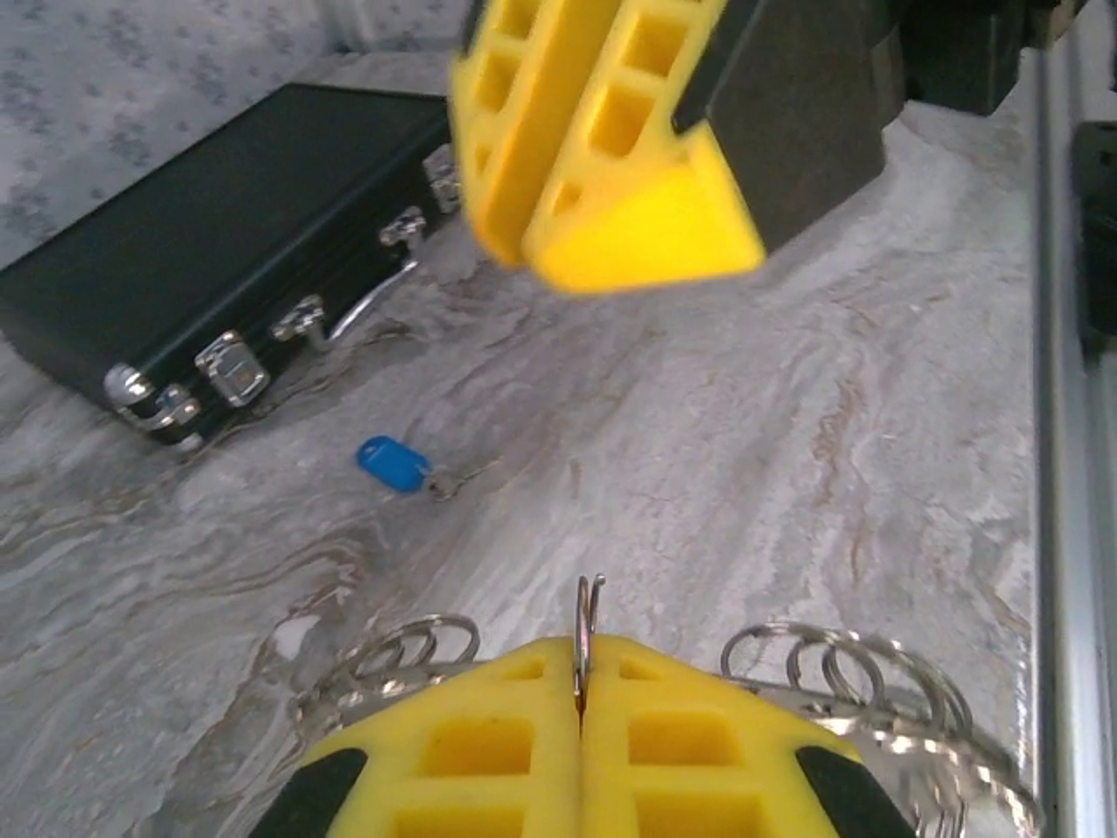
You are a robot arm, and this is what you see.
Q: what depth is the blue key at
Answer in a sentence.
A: It's 0.356 metres away.
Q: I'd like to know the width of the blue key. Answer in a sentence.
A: It's about 0.024 metres across.
